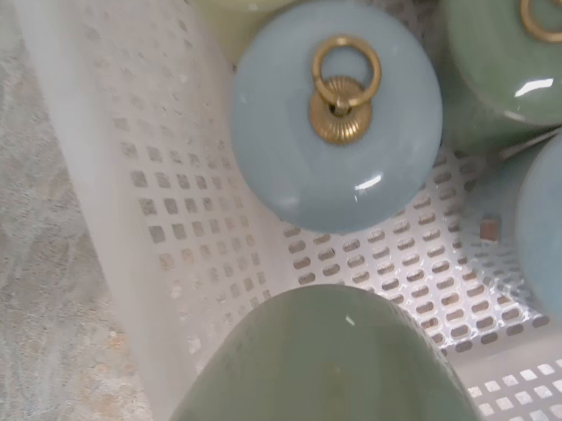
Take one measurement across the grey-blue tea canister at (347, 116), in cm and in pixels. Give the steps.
True size ≈ 7.4 cm
Edge pixels: (232, 110), (441, 121)
Size in pixels = √((441 - 232)² + (121 - 110)²) = 209 px
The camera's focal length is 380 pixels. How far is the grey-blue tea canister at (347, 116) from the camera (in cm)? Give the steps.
Depth = focal length · true size / size in pixels = 380 · 7.4 / 209 = 13.5 cm
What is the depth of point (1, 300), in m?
0.24
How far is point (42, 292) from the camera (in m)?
0.24
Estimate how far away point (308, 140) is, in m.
0.13
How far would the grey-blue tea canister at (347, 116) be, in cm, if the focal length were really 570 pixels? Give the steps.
Depth = focal length · true size / size in pixels = 570 · 7.4 / 209 = 20.2 cm
